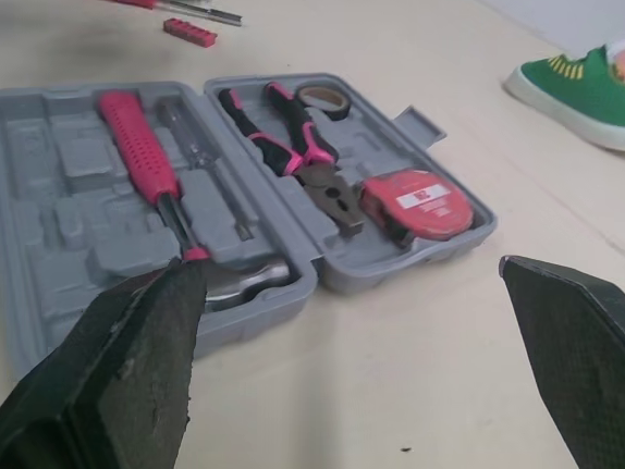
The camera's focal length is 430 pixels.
Need depth of the surface at (274,222) from the camera. (in centimeters) Round it. Format: JSON
Answer: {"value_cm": 22}
Need depth of the surface at (596,387) from the camera. (in centimeters) Round it. Format: JSON
Answer: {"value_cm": 7}
Need depth of the surface at (107,279) from the camera. (in centimeters) Round it. Format: JSON
Answer: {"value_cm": 18}
Need depth of the surface at (611,304) from the camera. (in centimeters) Round it. Format: JSON
Answer: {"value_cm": 7}
Need depth of the surface at (387,347) from the camera. (in centimeters) Round it. Format: JSON
Answer: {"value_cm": 20}
Need depth of the surface at (134,245) from the camera. (in centimeters) Round it. Format: JSON
Answer: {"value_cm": 19}
